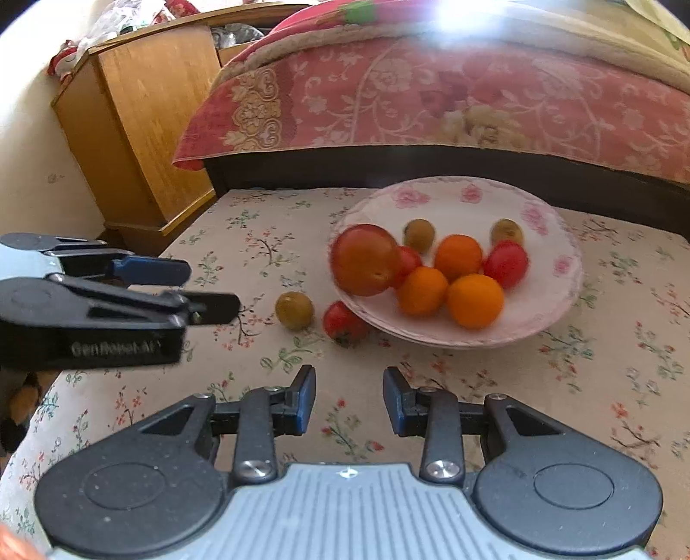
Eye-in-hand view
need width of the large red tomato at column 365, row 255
0.041 m
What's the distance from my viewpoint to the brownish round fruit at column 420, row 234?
0.228 m
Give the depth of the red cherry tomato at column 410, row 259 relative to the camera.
0.207 m
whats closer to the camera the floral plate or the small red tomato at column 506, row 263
The small red tomato
